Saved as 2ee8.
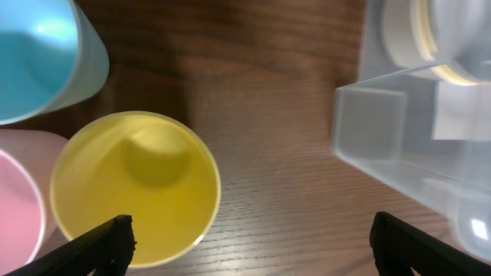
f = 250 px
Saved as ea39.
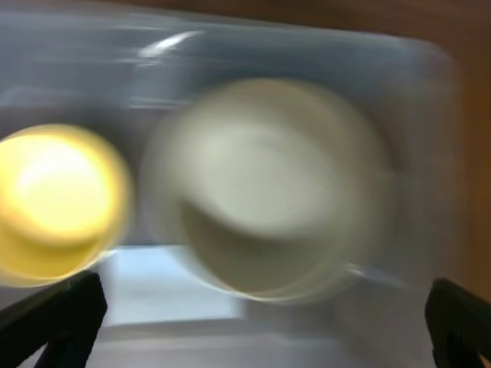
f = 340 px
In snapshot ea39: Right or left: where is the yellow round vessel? left
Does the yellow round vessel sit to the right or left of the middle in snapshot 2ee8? left
